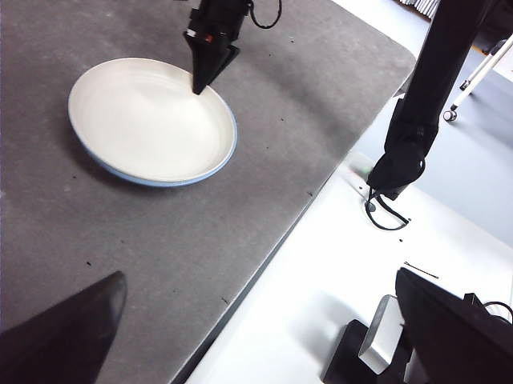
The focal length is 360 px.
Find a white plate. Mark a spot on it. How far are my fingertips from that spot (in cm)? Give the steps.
Where the fingertips would meet: at (265, 279), depth ≈ 12.3 cm
White plate: at (159, 135), depth ≈ 52.1 cm
Forward = object depth - fingertip depth = 52.1 - 12.3 = 39.8 cm
Right of the fingertips ≈ -14.9 cm
Down from the fingertips ≈ -11.1 cm
Total distance = √(forward² + right² + down²) = √(39.8² + (-14.9)² + (-11.1)²) = 43.9 cm
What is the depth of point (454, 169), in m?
2.013
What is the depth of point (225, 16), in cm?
47.8
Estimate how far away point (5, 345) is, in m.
0.078
